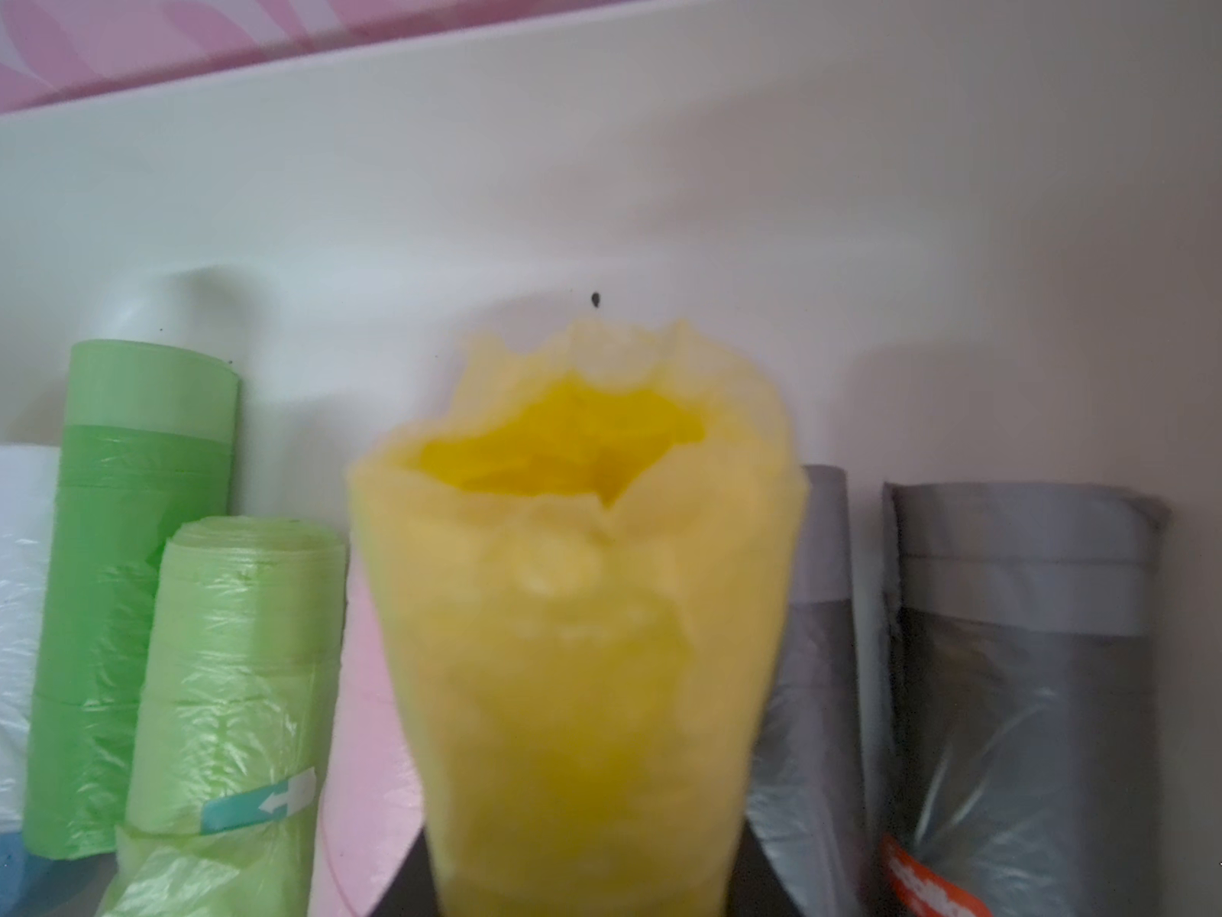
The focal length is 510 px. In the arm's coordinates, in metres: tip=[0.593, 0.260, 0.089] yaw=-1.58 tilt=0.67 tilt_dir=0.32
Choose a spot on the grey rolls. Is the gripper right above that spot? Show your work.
Grey rolls: at (1020, 698)
Where the gripper would land: (600, 714)
Offset right in the image ≈ 0.084 m
Offset up in the image ≈ 0.009 m
Image right, in the arm's axes = (cos(yaw), sin(yaw)) = (cos(-1.58), sin(-1.58)) = (-0.009, -1.000)
Image up, in the arm's axes = (-sin(yaw), cos(yaw)) = (1.000, -0.009)
Move = offset right × image right + offset up × image up = 0.084 × (-0.009, -1.000) + 0.009 × (1.000, -0.009) = (0.008, -0.084) m
Target = tip + move = (0.593, 0.260) + (0.008, -0.084) = (0.601, 0.176) m
Distance to move = √(0.008² + (-0.084)²) = 0.084 m
Lined up (within 0.02 m)? 0.084 ≥ 0.02, so no
